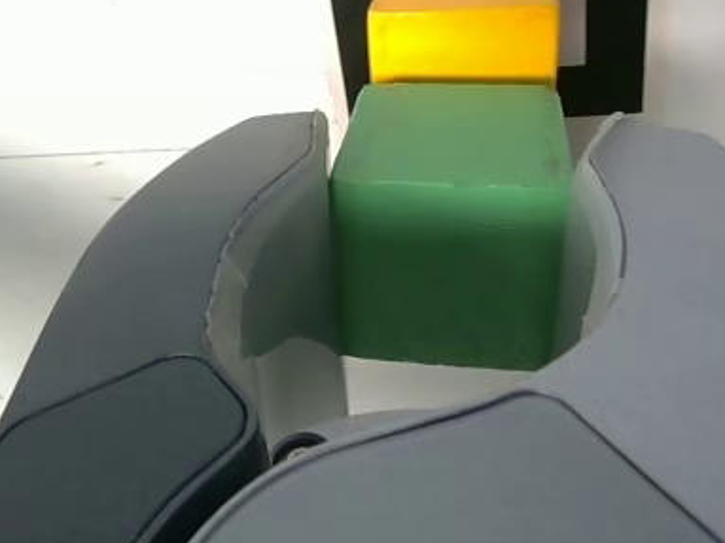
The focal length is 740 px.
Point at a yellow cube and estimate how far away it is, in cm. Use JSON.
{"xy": [443, 21], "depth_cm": 15.5}
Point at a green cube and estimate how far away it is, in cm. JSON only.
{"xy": [436, 262], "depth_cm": 11.4}
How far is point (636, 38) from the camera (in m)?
0.23
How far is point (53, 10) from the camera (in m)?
0.26
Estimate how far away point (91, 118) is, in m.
0.28
